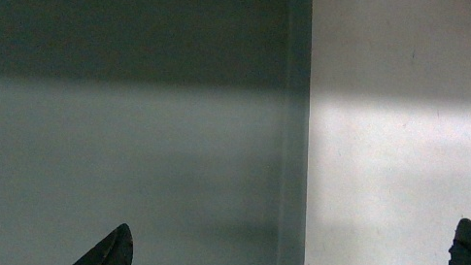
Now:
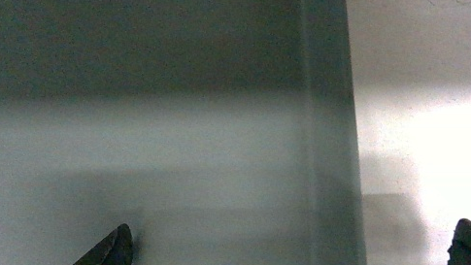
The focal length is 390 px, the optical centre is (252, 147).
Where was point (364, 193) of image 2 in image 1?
[310, 161]
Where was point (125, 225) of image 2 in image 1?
on the gripper
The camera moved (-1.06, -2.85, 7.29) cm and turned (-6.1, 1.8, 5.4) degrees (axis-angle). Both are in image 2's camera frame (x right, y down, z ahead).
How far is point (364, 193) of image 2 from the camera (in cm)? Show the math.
In image 1: (310, 161)
Lens distortion: small
With the camera's turn undone = (310, 161) rotated by (6.1, -1.8, -5.4) degrees = (297, 115)
Shift in y = 115 - 193 = -78 px
Pixels from centre = 115 - 147 = -32 px
Depth = (focal length × move down - pixels from centre × move ahead) / shift = (390 × (-2.85) - (-32) × 7.29) / (-78) = (-1111.5 - (-233.28)) / (-78) = -878.22 / (-78) = 11.3 cm
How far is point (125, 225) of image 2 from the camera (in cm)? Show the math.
In image 1: it moves with the camera, so can't triangulate
Estimated depth ≈ 9.4 cm
